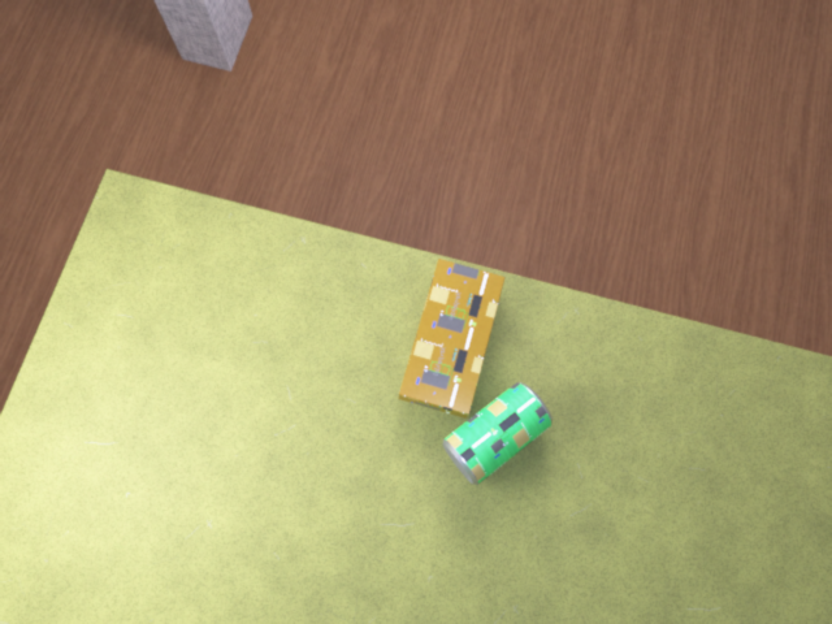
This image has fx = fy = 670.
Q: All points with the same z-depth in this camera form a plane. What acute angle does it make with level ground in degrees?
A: About 15 degrees
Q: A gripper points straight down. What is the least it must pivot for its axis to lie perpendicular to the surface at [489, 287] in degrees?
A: About 0 degrees
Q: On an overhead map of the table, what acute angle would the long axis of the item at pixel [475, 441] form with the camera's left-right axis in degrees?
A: About 37 degrees
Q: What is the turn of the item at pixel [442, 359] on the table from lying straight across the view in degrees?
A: About 74 degrees
